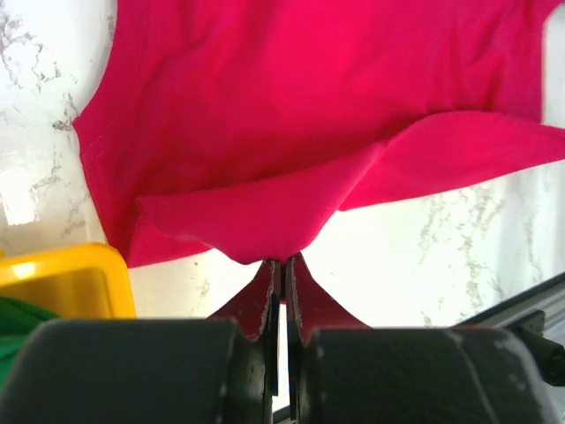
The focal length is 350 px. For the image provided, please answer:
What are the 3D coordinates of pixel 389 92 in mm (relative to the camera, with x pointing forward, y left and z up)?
(338, -100, 119)

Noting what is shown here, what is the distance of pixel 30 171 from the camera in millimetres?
217

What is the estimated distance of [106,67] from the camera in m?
0.227

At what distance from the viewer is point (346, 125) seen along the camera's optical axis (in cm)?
32.3

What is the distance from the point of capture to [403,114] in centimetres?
35.1

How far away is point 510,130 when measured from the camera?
41.0cm

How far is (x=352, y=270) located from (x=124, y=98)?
0.265m

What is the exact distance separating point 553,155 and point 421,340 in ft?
1.775

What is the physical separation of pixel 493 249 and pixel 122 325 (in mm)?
575

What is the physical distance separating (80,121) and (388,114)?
10.51 inches

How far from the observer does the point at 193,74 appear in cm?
25.1

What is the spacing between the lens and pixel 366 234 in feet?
1.223

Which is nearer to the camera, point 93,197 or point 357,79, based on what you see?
point 93,197

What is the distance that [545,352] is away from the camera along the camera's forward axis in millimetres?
503

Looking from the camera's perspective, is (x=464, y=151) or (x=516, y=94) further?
(x=516, y=94)

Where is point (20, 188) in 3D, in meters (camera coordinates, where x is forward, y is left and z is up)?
(0.216, 0.168, 0.016)

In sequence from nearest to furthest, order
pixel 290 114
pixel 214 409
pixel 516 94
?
pixel 214 409, pixel 290 114, pixel 516 94
